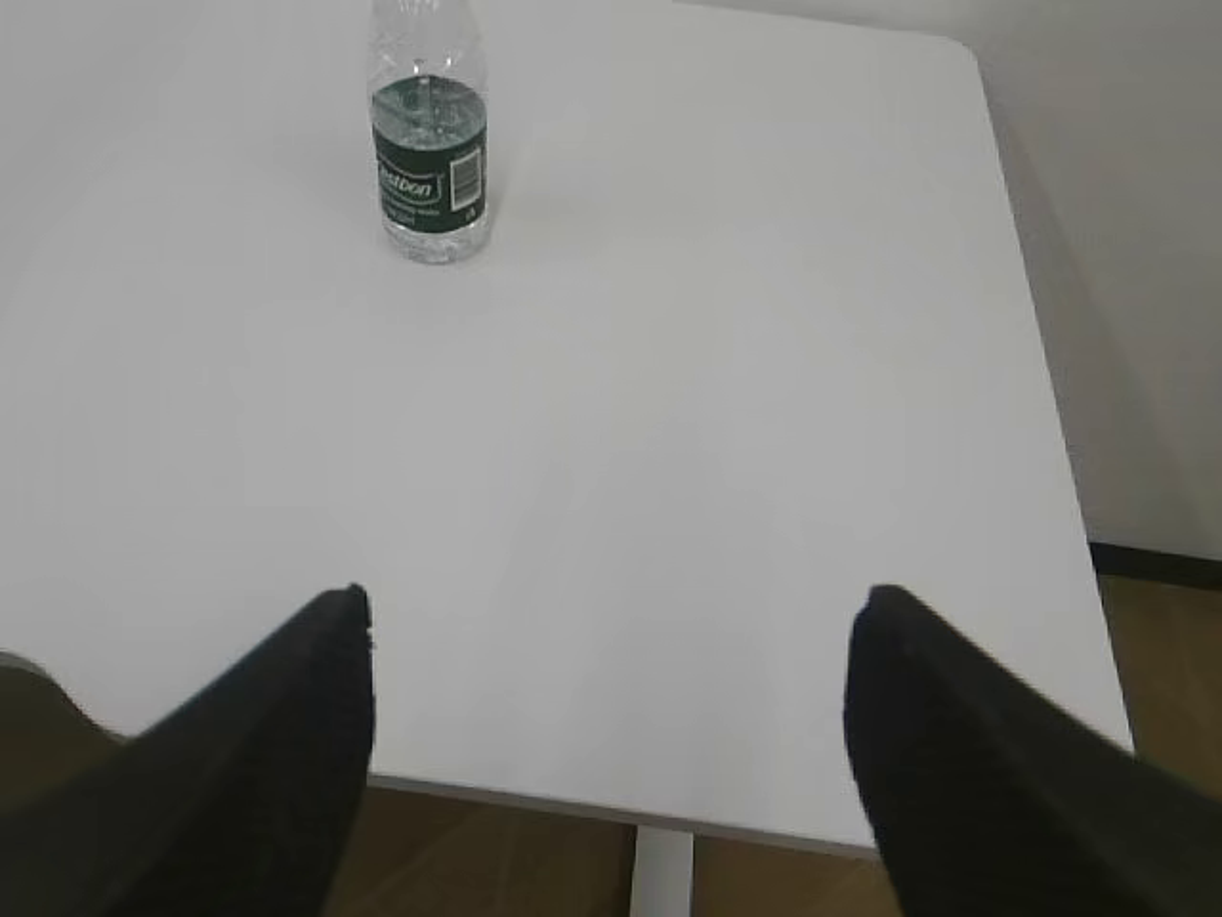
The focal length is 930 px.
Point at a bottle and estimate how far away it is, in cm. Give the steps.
Pixel: (426, 52)
Edge pixels: (375, 132), (486, 130)
Apparent span = √((486 - 375)² + (132 - 130)²) = 111 px
Actual span ≈ 4.7 cm
Depth = focal length · actual span / apparent span = 930 · 4.7 / 111 = 39.4 cm
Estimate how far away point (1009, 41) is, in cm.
63.2
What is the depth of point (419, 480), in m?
0.38
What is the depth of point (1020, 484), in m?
0.41
